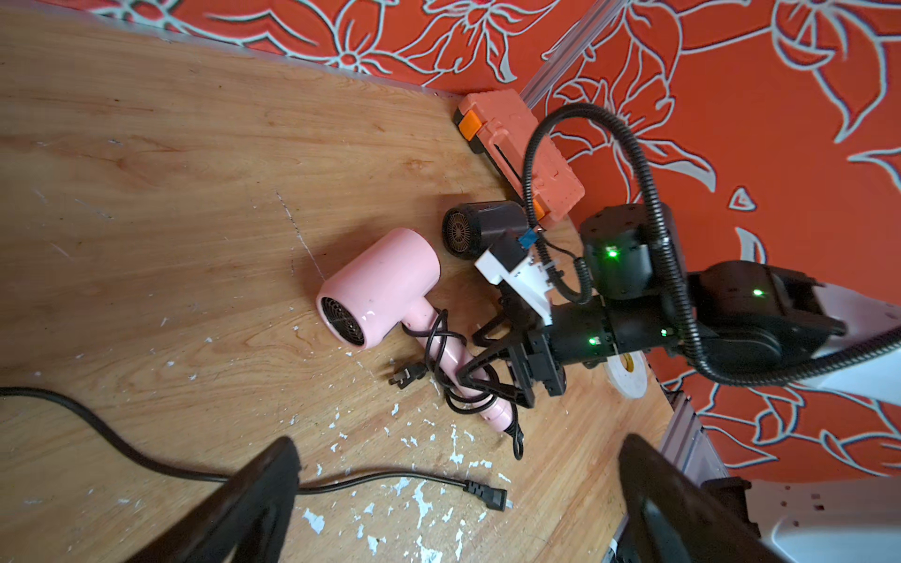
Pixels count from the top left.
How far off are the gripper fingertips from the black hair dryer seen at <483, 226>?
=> 13.4 in
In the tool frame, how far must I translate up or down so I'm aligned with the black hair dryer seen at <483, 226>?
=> down: 2.0 in
